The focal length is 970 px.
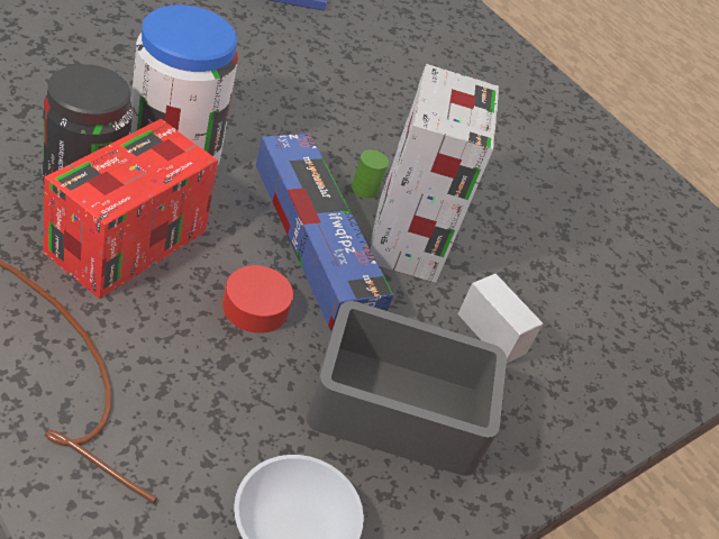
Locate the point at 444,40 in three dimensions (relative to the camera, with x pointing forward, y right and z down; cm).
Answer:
(115.0, 10.1, -27.2)

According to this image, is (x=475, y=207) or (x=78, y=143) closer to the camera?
(x=78, y=143)

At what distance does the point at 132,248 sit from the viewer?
2.469ft

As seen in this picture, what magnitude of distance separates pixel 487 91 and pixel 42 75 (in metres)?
0.428

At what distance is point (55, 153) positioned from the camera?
2.559 feet

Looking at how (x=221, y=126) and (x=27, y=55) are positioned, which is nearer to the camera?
(x=221, y=126)

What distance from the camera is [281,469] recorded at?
67.2cm

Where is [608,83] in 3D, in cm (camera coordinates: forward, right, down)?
(253.6, 65.4, -48.8)

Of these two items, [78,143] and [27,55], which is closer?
[78,143]

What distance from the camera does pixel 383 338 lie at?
0.761 meters

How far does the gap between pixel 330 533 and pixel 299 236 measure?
0.271m

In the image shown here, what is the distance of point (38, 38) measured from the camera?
3.174 feet

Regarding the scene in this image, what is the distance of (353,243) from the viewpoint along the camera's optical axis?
81.8cm

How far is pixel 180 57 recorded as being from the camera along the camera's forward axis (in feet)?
2.542

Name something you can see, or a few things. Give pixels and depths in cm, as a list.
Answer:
- cylinder (257, 299): 76.8 cm
- jar (185, 74): 78.6 cm
- box (127, 206): 71.9 cm

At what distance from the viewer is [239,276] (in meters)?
0.781

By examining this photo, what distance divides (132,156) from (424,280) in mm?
274

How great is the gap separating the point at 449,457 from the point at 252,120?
414 mm
